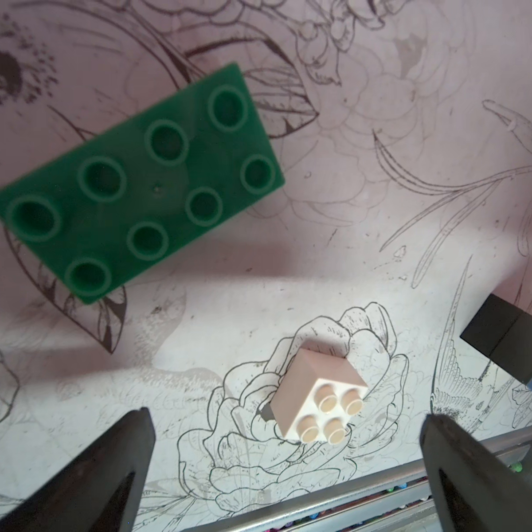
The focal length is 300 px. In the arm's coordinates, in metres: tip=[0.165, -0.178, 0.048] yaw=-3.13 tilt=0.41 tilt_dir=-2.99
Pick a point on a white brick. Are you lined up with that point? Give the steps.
White brick: at (318, 396)
Where the gripper would land: (253, 349)
Offset right in the picture ≈ 0.021 m
Offset up in the picture ≈ -0.013 m
Picture right, in the arm's axes = (cos(yaw), sin(yaw)) = (cos(-3.13), sin(-3.13)) = (-1.000, -0.012)
Picture up, in the arm's axes = (-sin(yaw), cos(yaw)) = (0.012, -1.000)
Move = offset right × picture right + offset up × picture up = 0.021 × (-1.000, -0.012) + (-0.013) × (0.012, -1.000) = (-0.021, 0.013) m
New position = tip + move = (0.165, -0.178) + (-0.021, 0.013) = (0.144, -0.165) m
Distance to move = √((-0.021)² + 0.013²) = 0.025 m
Lined up (within 0.02 m)? 0.025 ≥ 0.02, so no
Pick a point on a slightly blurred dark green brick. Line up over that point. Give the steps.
Slightly blurred dark green brick: at (135, 184)
Where the gripper would land: (253, 349)
Offset right in the picture ≈ -0.032 m
Offset up in the picture ≈ 0.072 m
Picture right, in the arm's axes = (cos(yaw), sin(yaw)) = (cos(-3.13), sin(-3.13)) = (-1.000, -0.012)
Picture up, in the arm's axes = (-sin(yaw), cos(yaw)) = (0.012, -1.000)
Move = offset right × picture right + offset up × picture up = -0.032 × (-1.000, -0.012) + 0.072 × (0.012, -1.000) = (0.033, -0.072) m
New position = tip + move = (0.165, -0.178) + (0.033, -0.072) = (0.198, -0.250) m
Distance to move = √(0.033² + (-0.072)²) = 0.079 m
Already lined up (within 0.02 m)? 0.079 ≥ 0.02, so no
